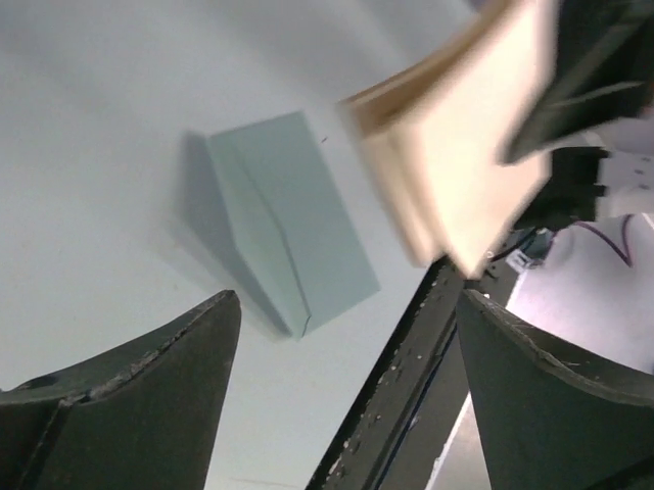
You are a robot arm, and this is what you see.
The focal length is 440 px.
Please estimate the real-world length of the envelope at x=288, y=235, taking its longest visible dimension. about 8.6 inches
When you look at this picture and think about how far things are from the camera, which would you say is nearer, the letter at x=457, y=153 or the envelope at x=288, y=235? the letter
